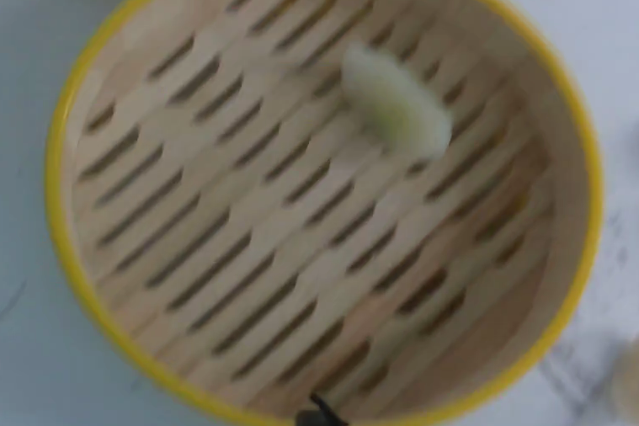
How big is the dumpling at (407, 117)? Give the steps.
Actual size ≈ 6.4 cm
Edges: (344, 54), (444, 154)
Size in the image = √((444 − 344)² + (154 − 54)²) = 141 px
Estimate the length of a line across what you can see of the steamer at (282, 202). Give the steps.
Actual size ≈ 22.3 cm
Edges: (48, 202), (603, 202)
Size in the image = 603 − 48 = 555 px
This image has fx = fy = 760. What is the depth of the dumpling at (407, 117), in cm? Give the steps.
Distance from the camera = focal length × actual size / size in the image = 760 × 6.4 / 141 = 34.5 cm
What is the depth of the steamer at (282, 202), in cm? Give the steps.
Distance from the camera = focal length × actual size / size in the image = 760 × 22.3 / 555 = 30.5 cm
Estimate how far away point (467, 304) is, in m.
0.337
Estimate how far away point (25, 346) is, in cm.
35.4
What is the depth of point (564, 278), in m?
0.309
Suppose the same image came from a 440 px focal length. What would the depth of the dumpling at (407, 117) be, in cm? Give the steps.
Distance from the camera = focal length × actual size / size in the image = 440 × 6.4 / 141 = 20.0 cm
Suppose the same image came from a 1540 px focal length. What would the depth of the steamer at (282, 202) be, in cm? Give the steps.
Distance from the camera = focal length × actual size / size in the image = 1540 × 22.3 / 555 = 61.9 cm
